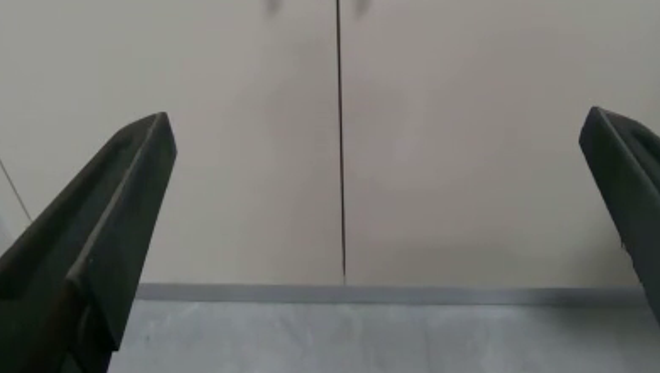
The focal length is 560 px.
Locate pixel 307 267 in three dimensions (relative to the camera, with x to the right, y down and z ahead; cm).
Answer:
(-3.2, 10.9, 76.1)

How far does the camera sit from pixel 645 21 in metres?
0.498

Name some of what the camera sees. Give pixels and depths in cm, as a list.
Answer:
- cupboard doors (511, 78): 54.6 cm

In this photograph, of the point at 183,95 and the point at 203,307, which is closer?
the point at 183,95

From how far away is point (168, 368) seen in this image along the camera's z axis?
0.818m

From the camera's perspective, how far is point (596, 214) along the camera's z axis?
667 mm

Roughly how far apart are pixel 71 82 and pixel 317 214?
314mm

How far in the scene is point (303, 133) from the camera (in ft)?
1.983

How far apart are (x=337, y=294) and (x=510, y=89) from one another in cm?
44.6

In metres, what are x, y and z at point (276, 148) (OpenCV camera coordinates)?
(-0.060, -0.043, 0.621)

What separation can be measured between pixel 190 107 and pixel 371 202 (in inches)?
9.47

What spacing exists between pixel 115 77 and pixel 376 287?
1.450 ft

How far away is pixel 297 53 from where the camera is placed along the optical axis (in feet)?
1.765

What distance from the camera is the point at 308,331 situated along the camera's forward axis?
85.1 cm

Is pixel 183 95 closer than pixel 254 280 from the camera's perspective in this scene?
Yes

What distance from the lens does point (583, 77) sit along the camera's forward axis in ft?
1.775

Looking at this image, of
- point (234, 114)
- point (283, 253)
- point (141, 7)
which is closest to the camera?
point (141, 7)

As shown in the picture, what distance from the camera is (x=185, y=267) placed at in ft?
2.512
